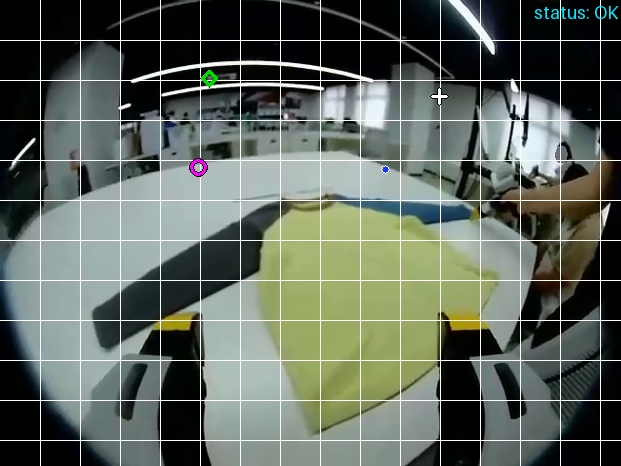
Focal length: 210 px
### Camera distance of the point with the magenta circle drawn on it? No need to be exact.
798 mm.

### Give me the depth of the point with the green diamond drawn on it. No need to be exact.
4428 mm.

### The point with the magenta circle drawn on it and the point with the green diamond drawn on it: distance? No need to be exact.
6297 mm.

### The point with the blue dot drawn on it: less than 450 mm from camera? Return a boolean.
False

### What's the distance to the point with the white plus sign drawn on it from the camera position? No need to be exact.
3716 mm.

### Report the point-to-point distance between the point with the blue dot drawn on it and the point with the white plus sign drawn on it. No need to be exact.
4937 mm.

